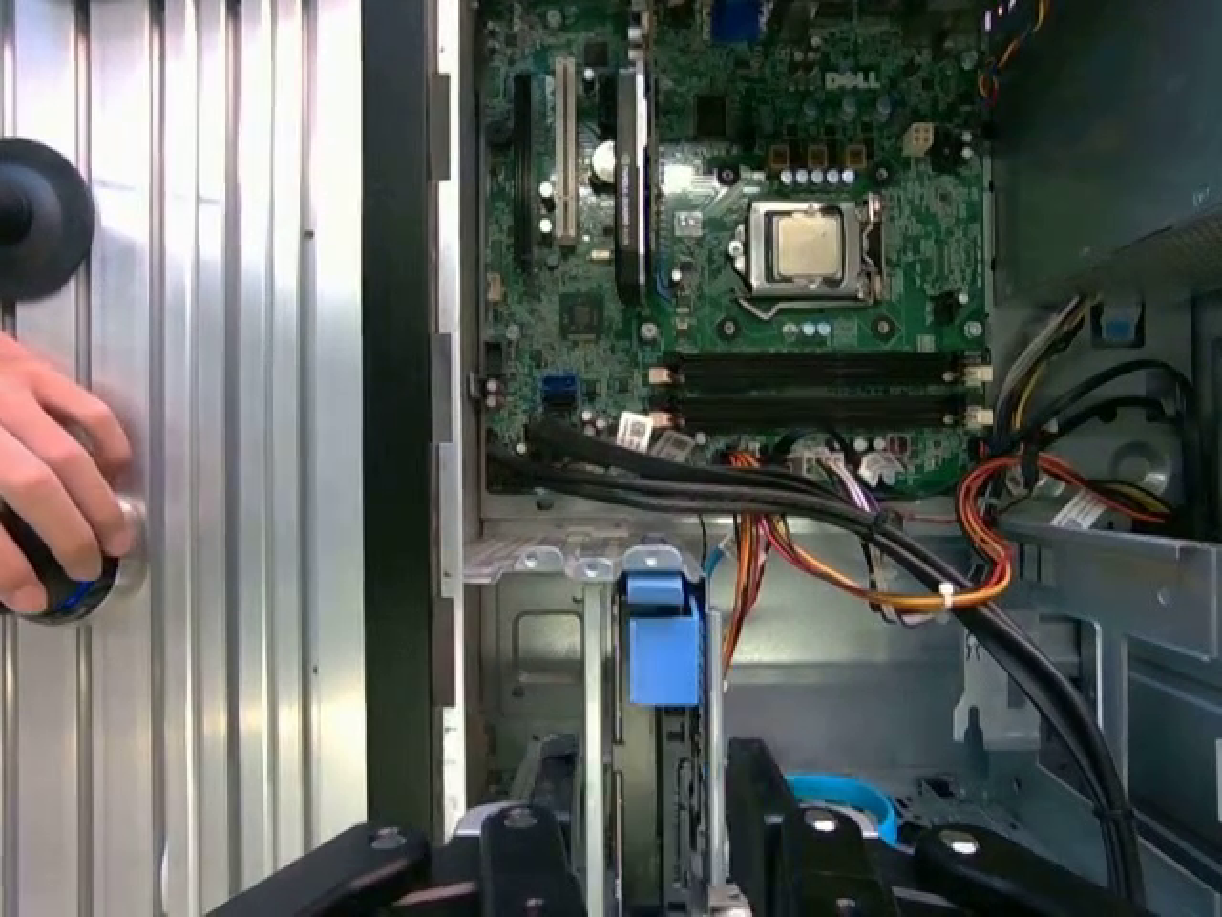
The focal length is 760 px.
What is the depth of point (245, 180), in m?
0.389
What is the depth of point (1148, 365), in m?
0.331
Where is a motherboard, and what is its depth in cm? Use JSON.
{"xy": [736, 256], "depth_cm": 36.4}
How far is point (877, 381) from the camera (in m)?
0.360
